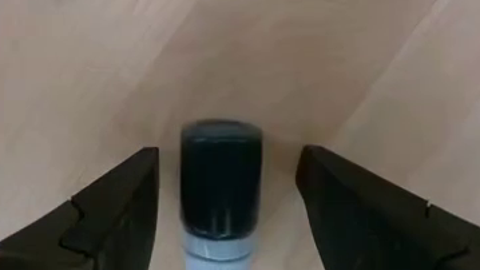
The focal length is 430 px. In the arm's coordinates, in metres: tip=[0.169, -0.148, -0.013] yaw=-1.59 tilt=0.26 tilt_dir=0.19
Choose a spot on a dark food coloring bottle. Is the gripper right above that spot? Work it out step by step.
Dark food coloring bottle: pixel (221, 194)
Going straight down, the gripper lands at: (219, 164)
Error right in the picture ≈ 0.000 m
Error up in the picture ≈ -0.002 m
Picture right, in the arm's axes = (cos(yaw), sin(yaw)) = (cos(-1.59), sin(-1.59)) = (-0.019, -1.000)
Picture up, in the arm's axes = (-sin(yaw), cos(yaw)) = (1.000, -0.019)
Move = error right * picture right + error up * picture up = 0.000 * (-0.019, -1.000) + (-0.002) * (1.000, -0.019) = (-0.002, 0.000) m
New position = tip + move = (0.169, -0.148) + (-0.002, 0.000) = (0.167, -0.148) m
Distance to move = sqrt((-0.002)^2 + 0.000^2) = 0.002 m
Lined up (within 0.02 m)? 0.002 < 0.02, so yes
